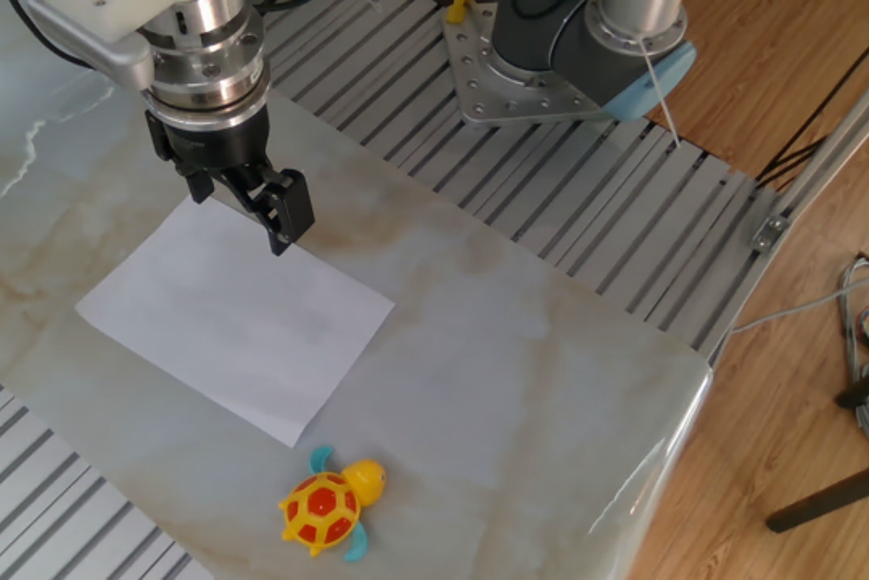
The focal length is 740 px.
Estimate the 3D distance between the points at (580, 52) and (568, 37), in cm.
2.4
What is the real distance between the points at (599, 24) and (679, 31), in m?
0.088
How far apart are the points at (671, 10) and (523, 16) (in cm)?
19.9
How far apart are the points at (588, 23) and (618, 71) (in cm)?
6.6
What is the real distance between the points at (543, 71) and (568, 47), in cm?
9.4
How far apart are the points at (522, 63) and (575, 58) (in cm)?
10.2
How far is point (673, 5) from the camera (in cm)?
77.8
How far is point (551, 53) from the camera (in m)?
0.926
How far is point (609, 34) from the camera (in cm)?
83.3
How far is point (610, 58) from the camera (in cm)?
84.9
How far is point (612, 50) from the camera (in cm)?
83.9
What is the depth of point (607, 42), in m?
0.836
